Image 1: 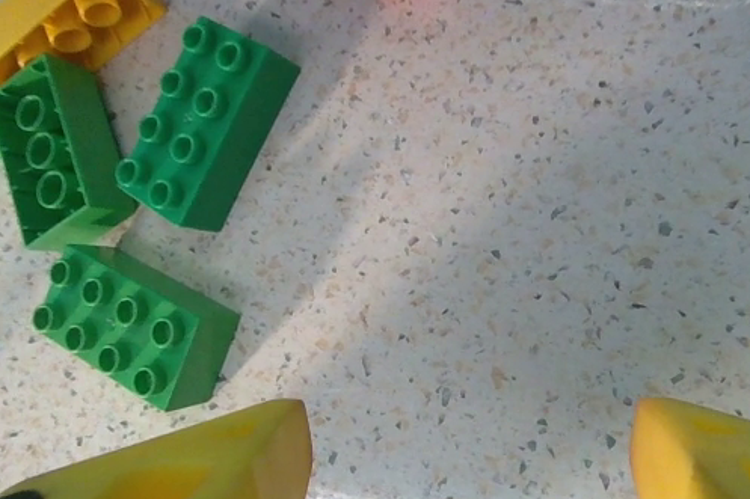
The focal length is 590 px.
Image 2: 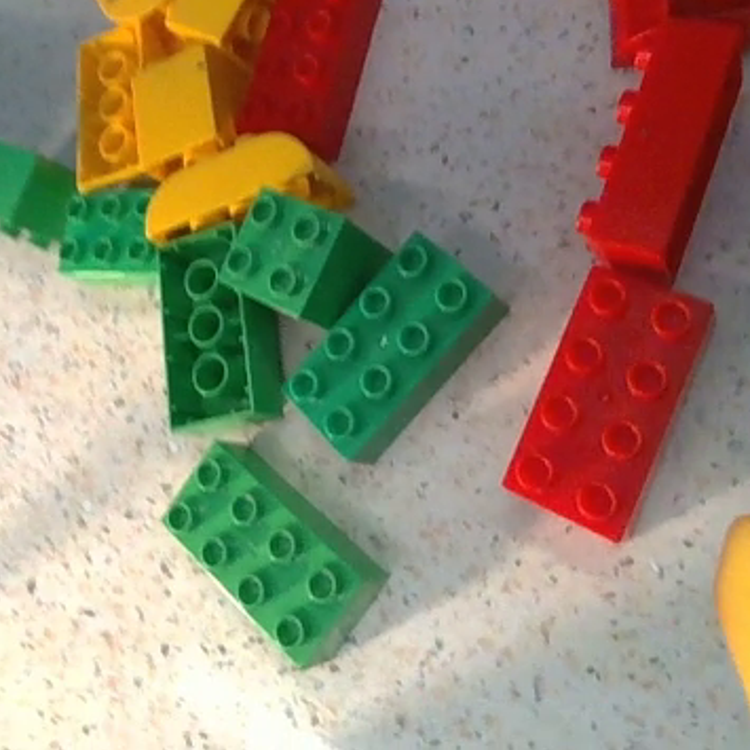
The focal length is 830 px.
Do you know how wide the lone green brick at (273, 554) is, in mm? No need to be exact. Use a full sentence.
Edge to edge, the lone green brick at (273, 554) spans 35 mm.
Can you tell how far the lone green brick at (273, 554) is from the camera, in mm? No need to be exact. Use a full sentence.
From where the picture was taken, the lone green brick at (273, 554) is about 233 mm away.
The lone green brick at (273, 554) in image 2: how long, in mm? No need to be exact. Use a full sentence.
The estimate for the length of the lone green brick at (273, 554) in image 2 is 65 mm.
